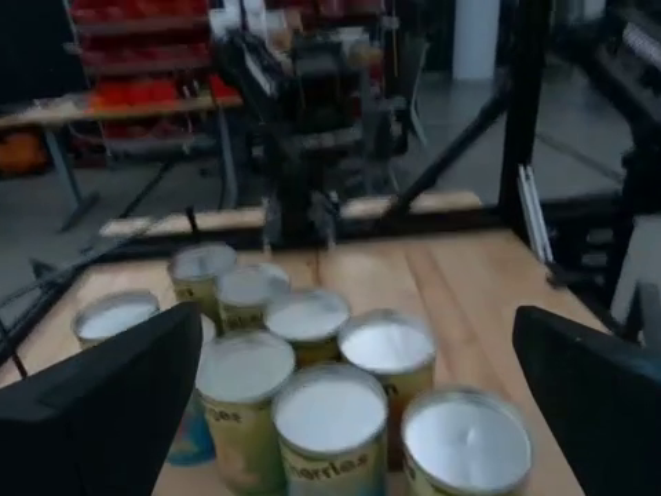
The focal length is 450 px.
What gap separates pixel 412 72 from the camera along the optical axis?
10.250ft

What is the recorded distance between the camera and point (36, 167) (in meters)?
4.074

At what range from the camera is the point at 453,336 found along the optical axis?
52.1 centimetres

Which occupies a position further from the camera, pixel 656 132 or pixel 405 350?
pixel 656 132

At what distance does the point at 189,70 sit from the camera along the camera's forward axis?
9.499ft

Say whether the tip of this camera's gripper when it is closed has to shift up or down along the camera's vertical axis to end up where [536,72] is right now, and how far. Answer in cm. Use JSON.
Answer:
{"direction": "up", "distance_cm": 27.1}

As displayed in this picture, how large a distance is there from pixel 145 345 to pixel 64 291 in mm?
707

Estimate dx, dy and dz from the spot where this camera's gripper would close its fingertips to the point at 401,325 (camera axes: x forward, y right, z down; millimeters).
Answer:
(209, 41, 36)

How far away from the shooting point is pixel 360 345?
0.986 feet

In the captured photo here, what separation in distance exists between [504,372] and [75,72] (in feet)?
13.351

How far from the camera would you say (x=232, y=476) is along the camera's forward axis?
0.305 metres

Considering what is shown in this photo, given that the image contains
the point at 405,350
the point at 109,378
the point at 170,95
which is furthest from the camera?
the point at 170,95

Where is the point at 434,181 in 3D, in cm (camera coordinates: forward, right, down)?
(71.8, 16.7, -10.7)

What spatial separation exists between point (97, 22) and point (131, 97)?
2.658ft

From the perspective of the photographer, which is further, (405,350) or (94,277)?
(94,277)

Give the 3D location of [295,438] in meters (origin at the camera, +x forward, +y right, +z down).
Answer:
(0.241, -0.019, 0.104)

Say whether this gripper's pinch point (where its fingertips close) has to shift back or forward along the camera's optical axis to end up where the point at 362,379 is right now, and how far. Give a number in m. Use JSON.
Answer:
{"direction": "forward", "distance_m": 0.163}

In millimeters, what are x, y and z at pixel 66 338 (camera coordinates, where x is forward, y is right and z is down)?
(569, -341, 117)

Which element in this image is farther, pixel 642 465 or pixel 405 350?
pixel 405 350

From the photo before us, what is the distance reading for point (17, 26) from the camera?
11.094ft

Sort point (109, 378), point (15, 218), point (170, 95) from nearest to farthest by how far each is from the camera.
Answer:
point (109, 378) < point (170, 95) < point (15, 218)

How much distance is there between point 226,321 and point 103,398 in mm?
313

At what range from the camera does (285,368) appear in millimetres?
285

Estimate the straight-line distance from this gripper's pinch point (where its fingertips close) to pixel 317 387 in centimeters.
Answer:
17.4

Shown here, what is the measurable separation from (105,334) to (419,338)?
0.235 m

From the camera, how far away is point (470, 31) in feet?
16.309

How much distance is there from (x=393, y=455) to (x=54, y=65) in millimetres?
4197
